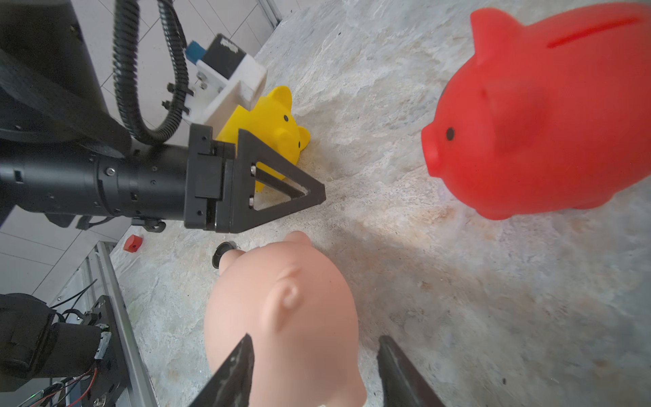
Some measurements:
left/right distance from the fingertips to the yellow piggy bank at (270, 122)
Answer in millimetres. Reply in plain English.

The lateral move that lines the hand up with the yellow piggy bank at (270, 122) is 55 mm left.

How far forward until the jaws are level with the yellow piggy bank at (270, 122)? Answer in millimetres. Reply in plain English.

The forward distance from the fingertips along the gripper's pointing direction to the yellow piggy bank at (270, 122) is 221 mm.

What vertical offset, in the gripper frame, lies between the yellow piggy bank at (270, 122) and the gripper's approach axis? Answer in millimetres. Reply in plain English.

On the wrist cam picture, the yellow piggy bank at (270, 122) is away from where the fingers aim, vertically, by 60 mm up.

